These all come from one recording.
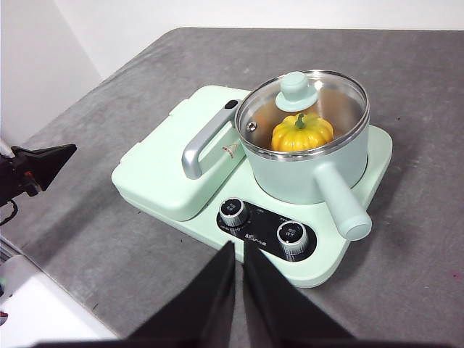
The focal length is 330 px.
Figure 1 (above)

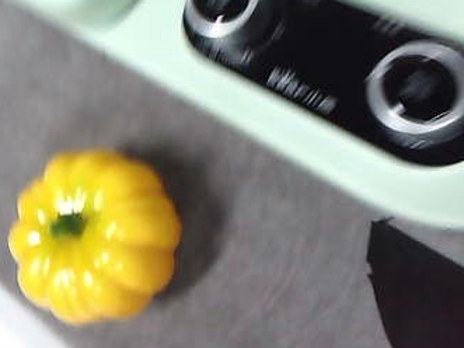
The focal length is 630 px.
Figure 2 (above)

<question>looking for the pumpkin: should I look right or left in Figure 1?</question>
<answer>Right.</answer>
